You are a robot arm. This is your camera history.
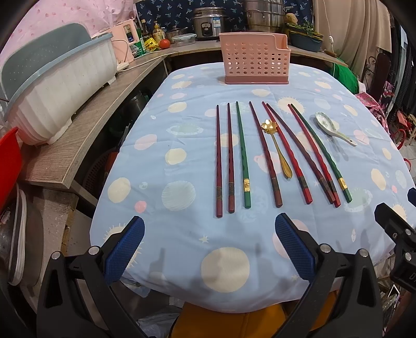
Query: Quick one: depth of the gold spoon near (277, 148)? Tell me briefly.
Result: Its depth is about 235 mm.
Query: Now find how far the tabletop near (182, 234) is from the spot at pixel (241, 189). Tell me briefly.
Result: That's roughly 94 mm.
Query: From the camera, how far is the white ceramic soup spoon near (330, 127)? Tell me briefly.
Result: Its depth is about 242 mm.
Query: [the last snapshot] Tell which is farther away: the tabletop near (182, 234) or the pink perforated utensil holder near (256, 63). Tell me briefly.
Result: The pink perforated utensil holder, by depth.
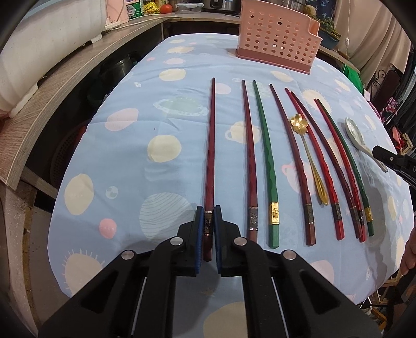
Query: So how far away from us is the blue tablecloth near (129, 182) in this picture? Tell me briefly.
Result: Roughly 138 mm from the viewpoint.
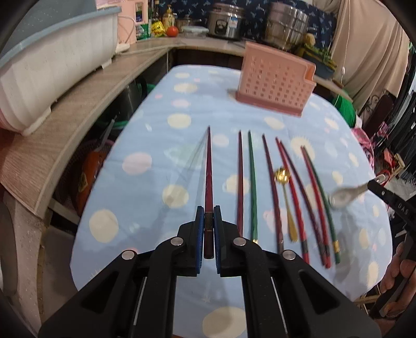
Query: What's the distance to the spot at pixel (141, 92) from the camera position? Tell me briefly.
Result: Roughly 632 mm from the viewpoint.
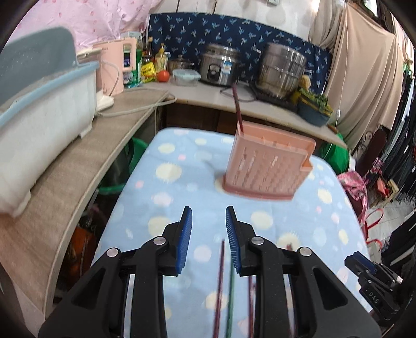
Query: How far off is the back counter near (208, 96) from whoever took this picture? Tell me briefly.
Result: 711 mm or so.
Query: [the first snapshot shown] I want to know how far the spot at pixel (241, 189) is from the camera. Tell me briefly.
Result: 203 mm.
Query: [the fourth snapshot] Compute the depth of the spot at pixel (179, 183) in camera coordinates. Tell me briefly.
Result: 353 mm.
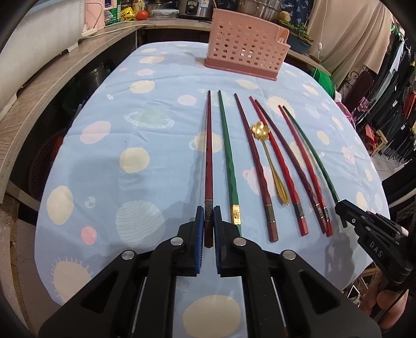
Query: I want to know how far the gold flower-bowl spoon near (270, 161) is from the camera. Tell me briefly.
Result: It's about 194 mm away.
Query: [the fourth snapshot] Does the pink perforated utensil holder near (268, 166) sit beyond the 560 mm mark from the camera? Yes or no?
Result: no
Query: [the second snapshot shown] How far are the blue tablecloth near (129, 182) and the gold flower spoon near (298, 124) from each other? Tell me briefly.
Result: approx 206 mm
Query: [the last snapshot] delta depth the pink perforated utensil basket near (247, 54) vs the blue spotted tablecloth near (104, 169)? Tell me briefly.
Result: Something like 129 mm.
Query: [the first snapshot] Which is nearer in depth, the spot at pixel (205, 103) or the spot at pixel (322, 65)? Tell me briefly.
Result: The spot at pixel (205, 103).
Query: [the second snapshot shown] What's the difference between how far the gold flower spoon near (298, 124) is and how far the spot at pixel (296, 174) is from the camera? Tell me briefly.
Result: Close to 27 mm.
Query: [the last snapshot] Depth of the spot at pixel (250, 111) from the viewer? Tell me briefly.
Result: About 242 mm.
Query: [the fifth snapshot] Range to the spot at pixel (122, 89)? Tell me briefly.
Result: I'd estimate 227 mm.
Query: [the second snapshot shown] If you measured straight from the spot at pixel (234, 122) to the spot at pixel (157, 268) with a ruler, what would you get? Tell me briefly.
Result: It's about 165 mm.
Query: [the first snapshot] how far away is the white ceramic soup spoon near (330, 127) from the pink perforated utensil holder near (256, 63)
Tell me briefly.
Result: Close to 242 mm.
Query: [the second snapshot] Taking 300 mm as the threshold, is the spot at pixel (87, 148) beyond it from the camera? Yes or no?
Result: no
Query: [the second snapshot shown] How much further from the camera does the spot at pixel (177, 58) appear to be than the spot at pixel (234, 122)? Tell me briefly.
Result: 89 mm more distance.
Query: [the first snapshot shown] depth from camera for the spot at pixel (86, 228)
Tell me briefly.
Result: 256 mm.
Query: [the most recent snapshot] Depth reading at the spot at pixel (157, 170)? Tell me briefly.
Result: Maybe 162 mm.
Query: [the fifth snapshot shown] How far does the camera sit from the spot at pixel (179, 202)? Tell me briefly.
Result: Maybe 149 mm.
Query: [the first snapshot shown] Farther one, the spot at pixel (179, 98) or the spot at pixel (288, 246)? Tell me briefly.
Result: The farther one is the spot at pixel (179, 98).
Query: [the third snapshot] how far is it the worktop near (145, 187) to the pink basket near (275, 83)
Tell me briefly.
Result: 338 mm
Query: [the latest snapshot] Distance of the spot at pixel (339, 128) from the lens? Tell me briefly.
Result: Roughly 291 mm.
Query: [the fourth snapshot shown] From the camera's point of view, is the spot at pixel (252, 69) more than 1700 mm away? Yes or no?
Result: no
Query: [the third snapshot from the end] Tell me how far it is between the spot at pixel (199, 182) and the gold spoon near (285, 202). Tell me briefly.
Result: roughly 133 mm
